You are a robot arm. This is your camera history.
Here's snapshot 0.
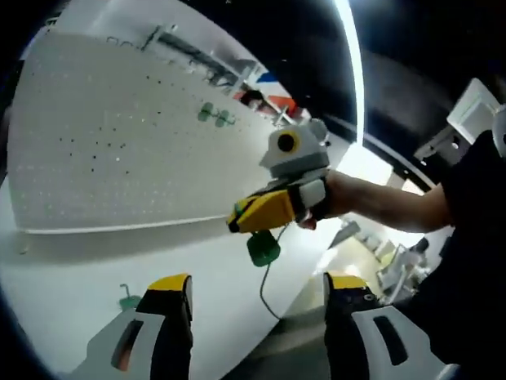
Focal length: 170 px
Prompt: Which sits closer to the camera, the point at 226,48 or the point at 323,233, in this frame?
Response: point at 323,233

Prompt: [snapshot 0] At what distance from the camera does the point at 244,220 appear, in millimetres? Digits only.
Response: 117

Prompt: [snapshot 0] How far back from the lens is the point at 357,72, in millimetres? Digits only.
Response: 1698

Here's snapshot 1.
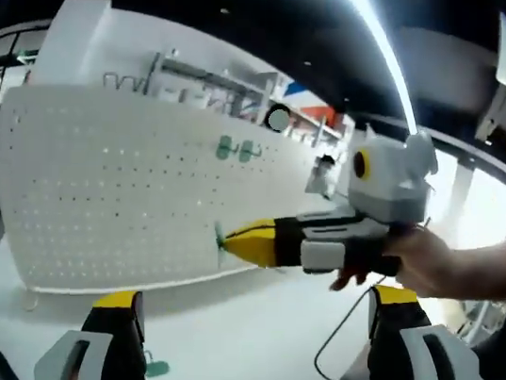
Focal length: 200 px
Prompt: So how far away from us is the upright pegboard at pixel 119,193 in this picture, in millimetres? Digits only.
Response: 265

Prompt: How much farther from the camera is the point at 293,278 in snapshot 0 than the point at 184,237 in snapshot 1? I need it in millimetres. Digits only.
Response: 129

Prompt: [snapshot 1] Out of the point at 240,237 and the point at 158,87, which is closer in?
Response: point at 240,237

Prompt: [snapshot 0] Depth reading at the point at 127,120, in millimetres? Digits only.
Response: 225

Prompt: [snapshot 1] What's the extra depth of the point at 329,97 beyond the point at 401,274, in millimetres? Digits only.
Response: 3696

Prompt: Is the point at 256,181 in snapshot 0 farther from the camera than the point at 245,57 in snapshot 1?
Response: No

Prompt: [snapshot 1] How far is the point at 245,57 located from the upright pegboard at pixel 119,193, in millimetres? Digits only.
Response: 3334

